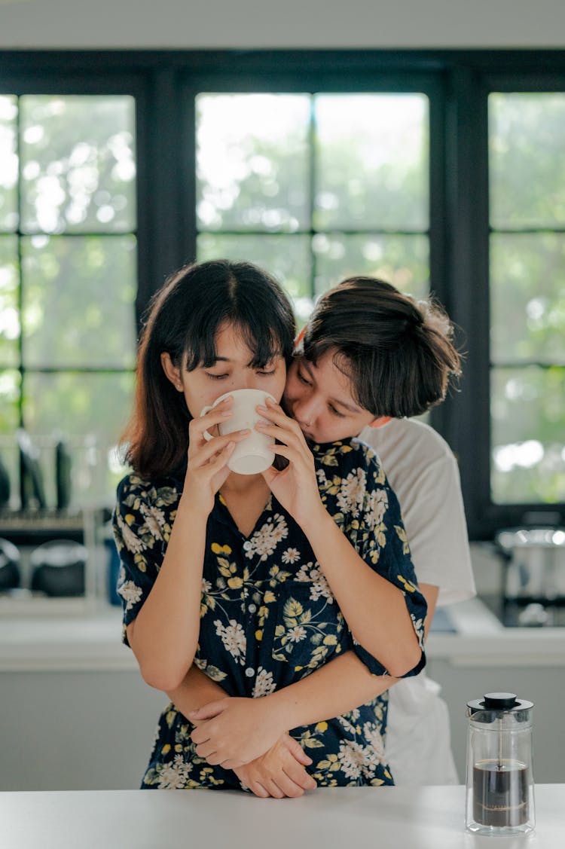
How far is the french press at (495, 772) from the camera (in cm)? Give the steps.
Opposite edges: (500, 692), (500, 833)
Physical size: about 16.0 cm
Size in pixels = 833 - 692 = 141 px
Focal length: about 970 px
Distance = focal length * physical size / size in pixels = 970 * 16.0 / 141 = 110.1 cm
